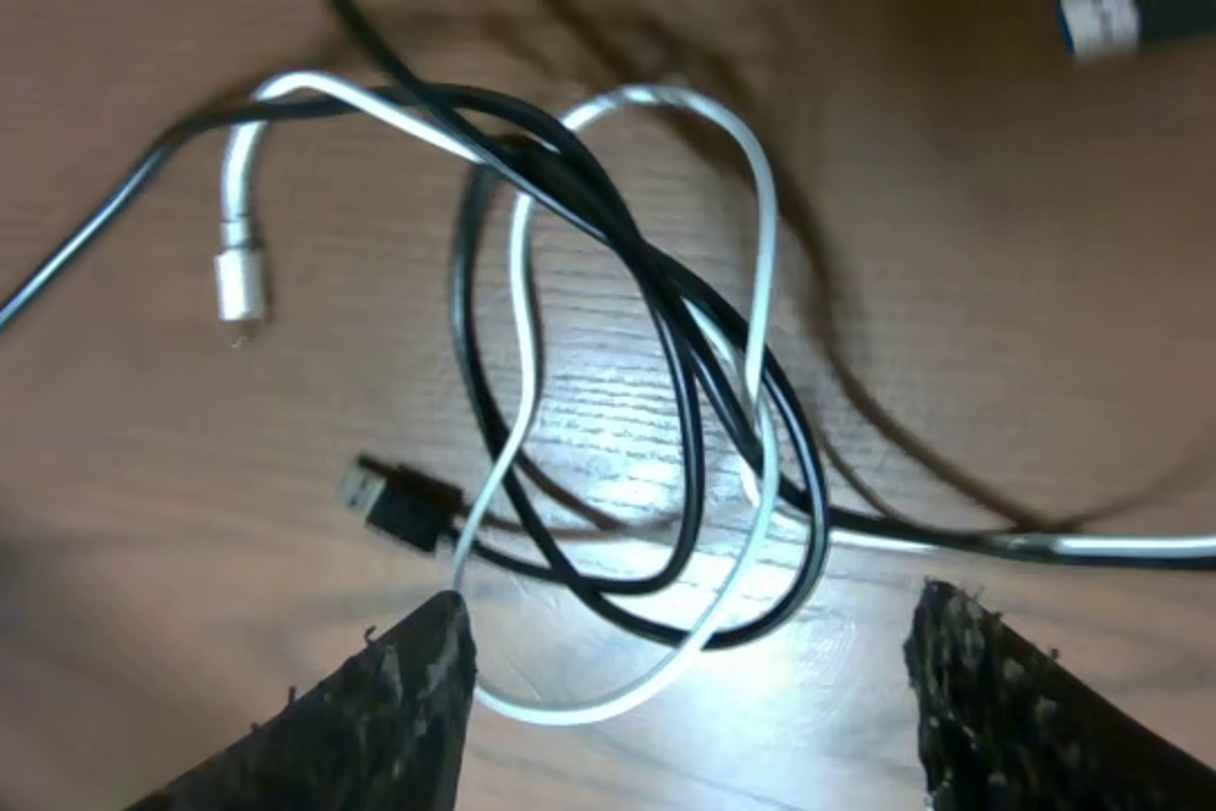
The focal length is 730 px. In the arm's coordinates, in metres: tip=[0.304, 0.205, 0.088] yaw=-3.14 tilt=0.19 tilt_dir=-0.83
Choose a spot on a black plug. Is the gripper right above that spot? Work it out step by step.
Black plug: at (395, 496)
Where the gripper would land: (728, 449)
Offset right in the image ≈ -0.094 m
Offset up in the image ≈ -0.024 m
Image right, in the arm's axes = (cos(yaw), sin(yaw)) = (cos(-3.14), sin(-3.14)) = (-1.000, -0.002)
Image up, in the arm's axes = (-sin(yaw), cos(yaw)) = (0.002, -1.000)
Move = offset right × image right + offset up × image up = -0.094 × (-1.000, -0.002) + (-0.024) × (0.002, -1.000) = (0.094, 0.024) m
Goal = tip + move = (0.304, 0.205) + (0.094, 0.024) = (0.398, 0.229) m
Distance to move = √(0.094² + 0.024²) = 0.097 m
Lined up (within 0.02 m)? 0.097 ≥ 0.02, so no
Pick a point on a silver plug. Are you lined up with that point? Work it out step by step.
Silver plug: at (235, 284)
Where the gripper would land: (728, 449)
Offset right in the image ≈ -0.133 m
Offset up in the image ≈ 0.035 m
Image right, in the arm's axes = (cos(yaw), sin(yaw)) = (cos(-3.14), sin(-3.14)) = (-1.000, -0.002)
Image up, in the arm's axes = (-sin(yaw), cos(yaw)) = (0.002, -1.000)
Move = offset right × image right + offset up × image up = -0.133 × (-1.000, -0.002) + 0.035 × (0.002, -1.000) = (0.133, -0.035) m
Goal = tip + move = (0.304, 0.205) + (0.133, -0.035) = (0.437, 0.170) m
Distance to move = √(0.133² + (-0.035)²) = 0.138 m
Lined up (within 0.02 m)? 0.138 ≥ 0.02, so no
